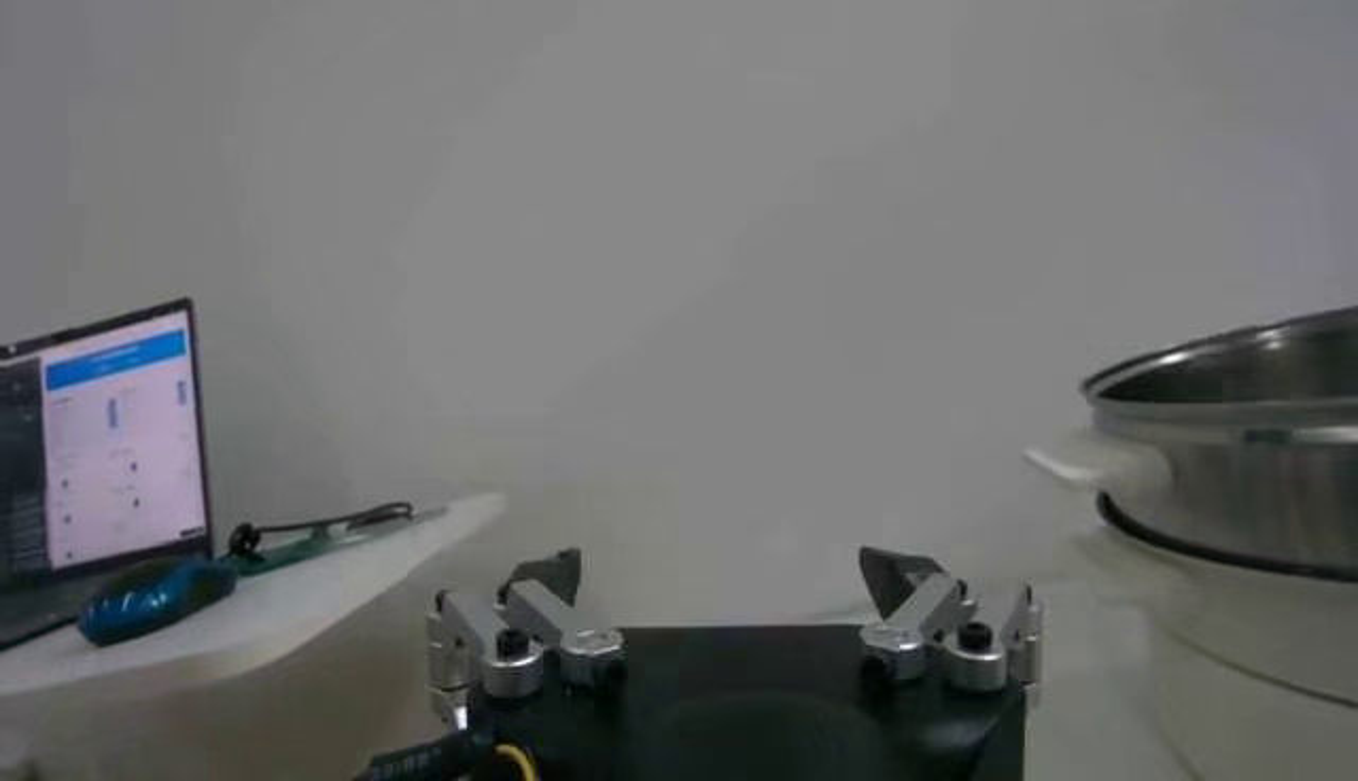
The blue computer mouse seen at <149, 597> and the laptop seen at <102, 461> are 361 mm apart.
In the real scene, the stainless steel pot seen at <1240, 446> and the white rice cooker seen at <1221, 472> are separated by 15 mm, point to point.
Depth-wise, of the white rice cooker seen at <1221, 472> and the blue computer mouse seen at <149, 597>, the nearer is the white rice cooker.
